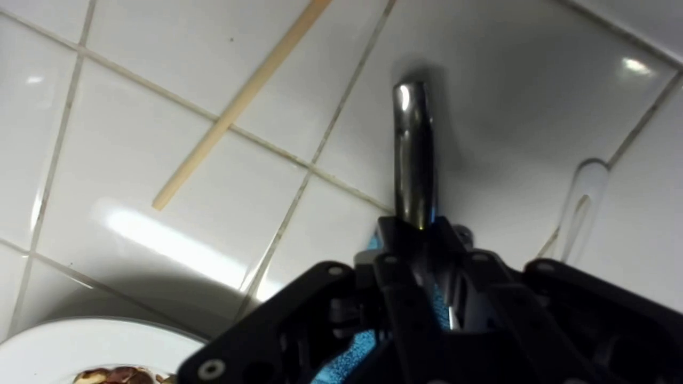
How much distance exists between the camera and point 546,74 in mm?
153

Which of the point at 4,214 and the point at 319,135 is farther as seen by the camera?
the point at 4,214

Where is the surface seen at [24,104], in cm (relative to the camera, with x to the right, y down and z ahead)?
(-14.7, -4.1, 18.0)

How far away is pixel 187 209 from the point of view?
0.19 m

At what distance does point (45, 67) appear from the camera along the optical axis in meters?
0.17

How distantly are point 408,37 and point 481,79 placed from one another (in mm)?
34

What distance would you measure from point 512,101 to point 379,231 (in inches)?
2.96

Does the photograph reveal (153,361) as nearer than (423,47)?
No

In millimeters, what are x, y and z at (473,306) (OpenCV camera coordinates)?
(40, 35, 121)

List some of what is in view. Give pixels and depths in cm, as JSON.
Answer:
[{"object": "fork", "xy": [415, 160], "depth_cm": 15.8}]

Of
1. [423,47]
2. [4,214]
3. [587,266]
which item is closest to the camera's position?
[423,47]

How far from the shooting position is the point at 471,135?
0.16 m

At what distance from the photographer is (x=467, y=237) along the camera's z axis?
6.92 inches

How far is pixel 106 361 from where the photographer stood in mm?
196

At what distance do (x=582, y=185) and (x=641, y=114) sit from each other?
3.4cm

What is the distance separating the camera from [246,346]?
0.09 meters

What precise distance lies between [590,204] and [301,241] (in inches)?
5.05

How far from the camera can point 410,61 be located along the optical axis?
157 mm
